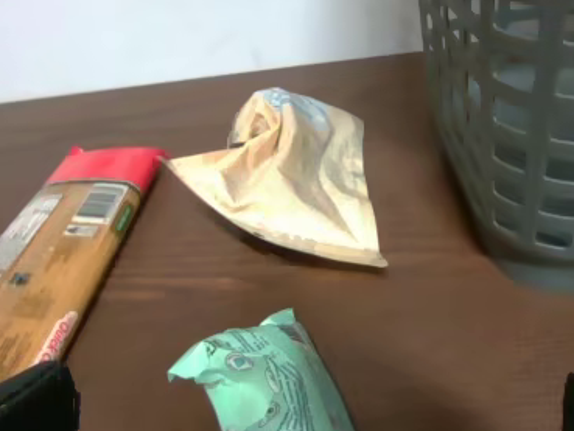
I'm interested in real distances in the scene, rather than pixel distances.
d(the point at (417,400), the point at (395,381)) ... 1.5 cm
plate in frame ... No
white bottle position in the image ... No white bottle visible
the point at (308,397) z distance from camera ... 21.7 cm
